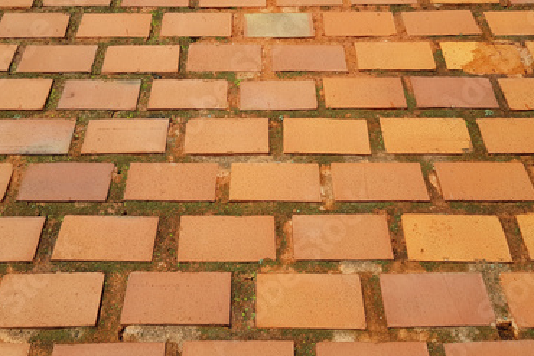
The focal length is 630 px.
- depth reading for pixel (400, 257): 1.24 m
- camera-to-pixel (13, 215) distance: 1.30 m
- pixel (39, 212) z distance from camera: 1.30 m
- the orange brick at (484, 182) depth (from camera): 1.32 m
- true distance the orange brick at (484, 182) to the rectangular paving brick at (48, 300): 0.91 m
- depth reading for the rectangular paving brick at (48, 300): 1.19 m
